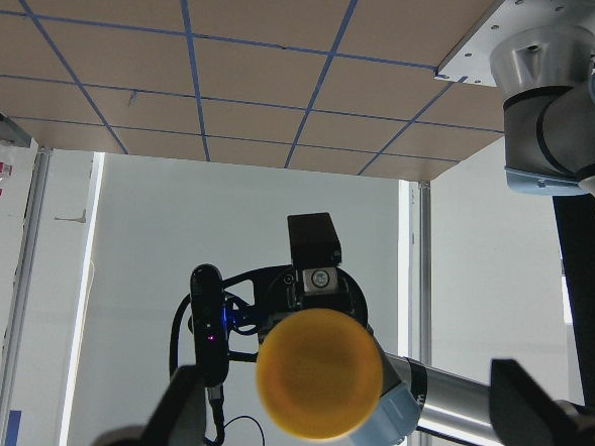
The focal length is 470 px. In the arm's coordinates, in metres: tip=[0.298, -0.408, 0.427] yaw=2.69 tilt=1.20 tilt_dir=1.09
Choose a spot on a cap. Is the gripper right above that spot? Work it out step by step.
Cap: pixel (319, 374)
Where the gripper would land: above the picture
Error right in the picture ≈ -0.009 m
Error up in the picture ≈ -0.001 m
Picture right, in the arm's axes = (cos(yaw), sin(yaw)) = (cos(2.69), sin(2.69)) = (-0.900, 0.436)
Picture up, in the arm's axes = (-sin(yaw), cos(yaw)) = (-0.436, -0.900)
Move = error right × picture right + error up × picture up = -0.009 × (-0.900, 0.436) + (-0.001) × (-0.436, -0.900) = (0.009, -0.003) m
Goal = tip + move = (0.298, -0.408) + (0.009, -0.003) = (0.307, -0.411) m
Distance to move = √(0.009² + (-0.003)²) = 0.009 m
Lined up (within 0.02 m)? 0.009 < 0.02, so yes
